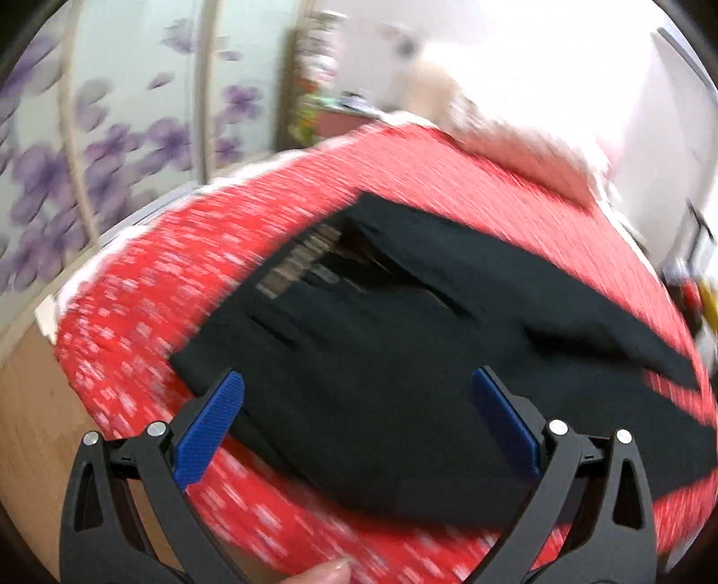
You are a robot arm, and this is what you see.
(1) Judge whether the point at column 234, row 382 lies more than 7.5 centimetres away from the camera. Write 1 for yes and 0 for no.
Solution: 1
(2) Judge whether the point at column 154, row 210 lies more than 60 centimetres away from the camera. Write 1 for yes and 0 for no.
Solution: 1
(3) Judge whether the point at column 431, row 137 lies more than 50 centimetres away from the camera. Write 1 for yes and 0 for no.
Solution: 1
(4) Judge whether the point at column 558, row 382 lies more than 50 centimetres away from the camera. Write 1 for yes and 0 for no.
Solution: 0
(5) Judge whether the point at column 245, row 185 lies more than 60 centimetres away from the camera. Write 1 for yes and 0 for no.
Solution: 0
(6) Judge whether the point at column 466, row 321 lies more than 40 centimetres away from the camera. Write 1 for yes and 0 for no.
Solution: 0
